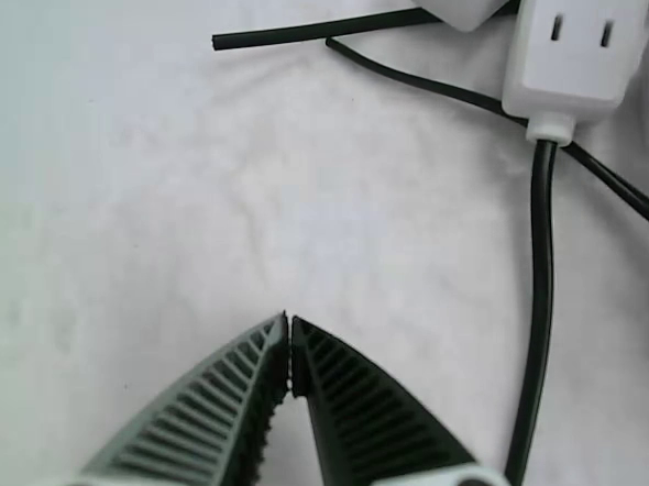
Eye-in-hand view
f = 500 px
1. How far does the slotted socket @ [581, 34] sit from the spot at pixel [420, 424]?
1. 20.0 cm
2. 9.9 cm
2.
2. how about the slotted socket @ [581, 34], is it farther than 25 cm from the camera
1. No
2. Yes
1.
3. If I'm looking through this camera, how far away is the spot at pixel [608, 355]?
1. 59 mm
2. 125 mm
2.
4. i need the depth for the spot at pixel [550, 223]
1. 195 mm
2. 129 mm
2.
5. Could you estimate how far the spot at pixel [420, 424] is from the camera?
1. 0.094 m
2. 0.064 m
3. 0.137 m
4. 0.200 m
1.
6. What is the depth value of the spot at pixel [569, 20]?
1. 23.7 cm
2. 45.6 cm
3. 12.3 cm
3.
